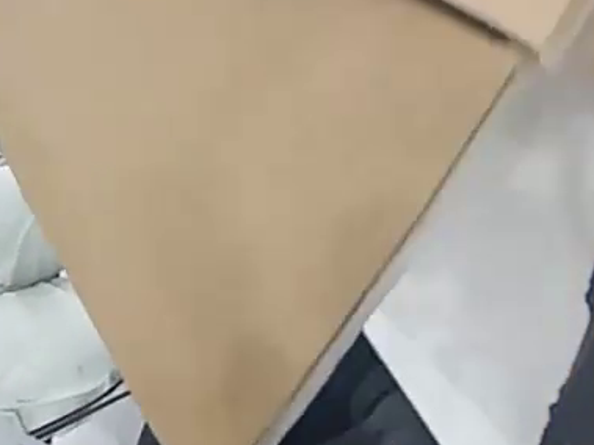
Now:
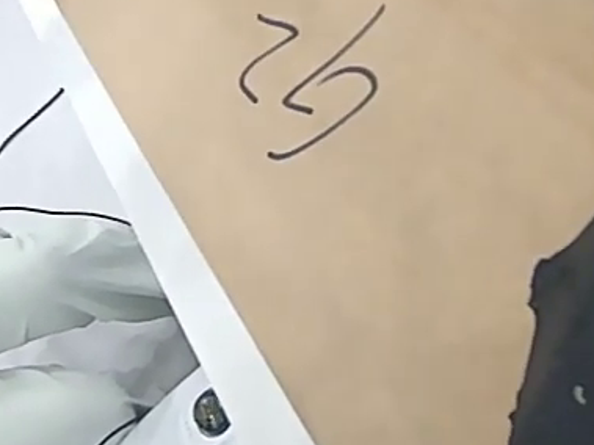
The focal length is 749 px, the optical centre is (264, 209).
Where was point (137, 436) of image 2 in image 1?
hidden
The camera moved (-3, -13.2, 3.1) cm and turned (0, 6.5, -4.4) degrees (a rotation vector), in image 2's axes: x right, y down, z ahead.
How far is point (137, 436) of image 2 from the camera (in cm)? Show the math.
Same point in image 1: hidden, so can't triangulate
Estimated depth: about 85.3 cm
